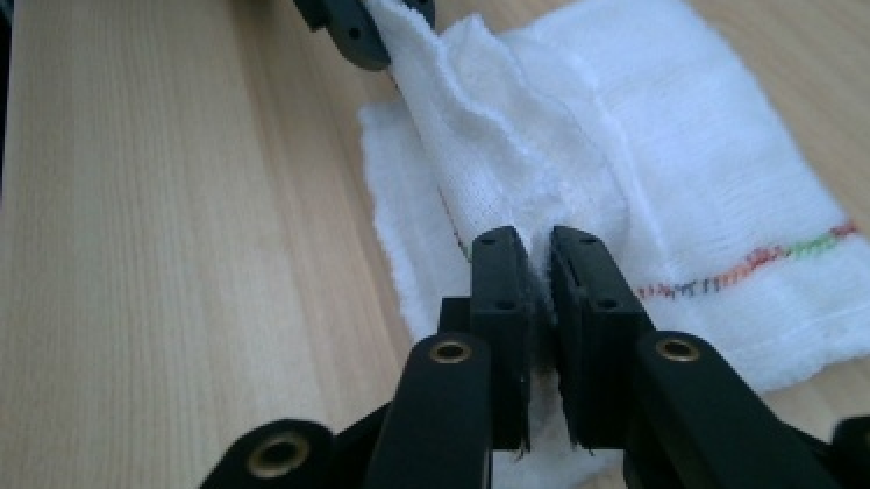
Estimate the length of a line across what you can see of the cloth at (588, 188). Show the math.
Physical span ≈ 12.7 cm
Opposite edges: (376, 202), (812, 174)
Span in pixels = sqrt((812 - 376)^2 + (202 - 174)^2) = 437 px
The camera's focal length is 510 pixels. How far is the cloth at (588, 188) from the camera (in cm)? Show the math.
Distance = focal length * physical span / span in pixels = 510 * 12.7 / 437 = 14.8 cm
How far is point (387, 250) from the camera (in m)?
0.159
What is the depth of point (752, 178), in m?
0.126
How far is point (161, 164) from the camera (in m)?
0.175
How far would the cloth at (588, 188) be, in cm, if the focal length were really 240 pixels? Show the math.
Distance = focal length * physical span / span in pixels = 240 * 12.7 / 437 = 7.0 cm
